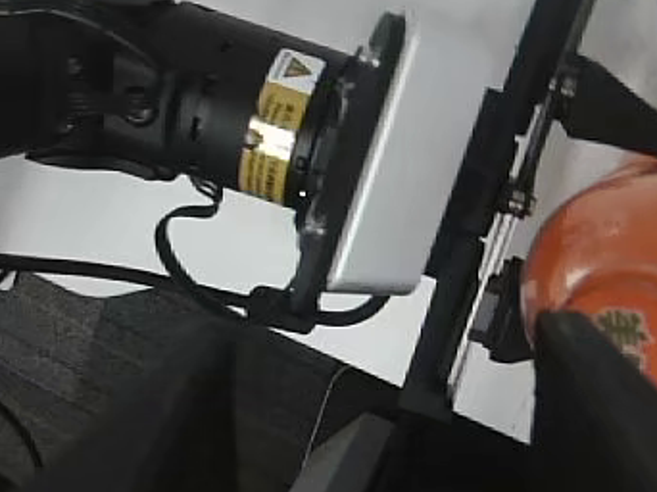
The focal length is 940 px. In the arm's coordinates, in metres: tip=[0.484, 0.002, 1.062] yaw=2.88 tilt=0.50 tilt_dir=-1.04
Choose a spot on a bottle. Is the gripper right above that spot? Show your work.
Bottle: pixel (648, 289)
Spot straight below the gripper: (539, 258)
Gap right in the picture ≈ 0.027 m
Gap up in the picture ≈ 0.001 m
Picture right, in the arm's axes = (cos(yaw), sin(yaw)) = (cos(2.88), sin(2.88)) = (-0.966, 0.259)
Picture up, in the arm's axes = (-sin(yaw), cos(yaw)) = (-0.259, -0.966)
Move = gap right * picture right + gap up * picture up = 0.027 * (-0.966, 0.259) + 0.001 * (-0.259, -0.966) = (-0.026, 0.006) m
Target = tip + move = (0.484, 0.002) + (-0.026, 0.006) = (0.458, 0.008) m
Length of the move = sqrt((-0.026)^2 + 0.006^2) = 0.027 m
Lined up (within 0.02 m)? 0.027 >= 0.02, so no
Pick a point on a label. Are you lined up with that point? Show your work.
Label: pixel (294, 75)
Spot straight below the gripper: (539, 258)
Gap right in the picture ≈ -0.093 m
Gap up in the picture ≈ 0.046 m
Picture right, in the arm's axes = (cos(yaw), sin(yaw)) = (cos(2.88), sin(2.88)) = (-0.966, 0.259)
Picture up, in the arm's axes = (-sin(yaw), cos(yaw)) = (-0.259, -0.966)
Move = gap right * picture right + gap up * picture up = -0.093 * (-0.966, 0.259) + 0.046 * (-0.259, -0.966) = (0.078, -0.069) m
Target = tip + move = (0.484, 0.002) + (0.078, -0.069) = (0.562, -0.067) m
Length of the move = sqrt(0.078^2 + (-0.069)^2) = 0.104 m
Lined up (within 0.02 m)? 0.104 >= 0.02, so no
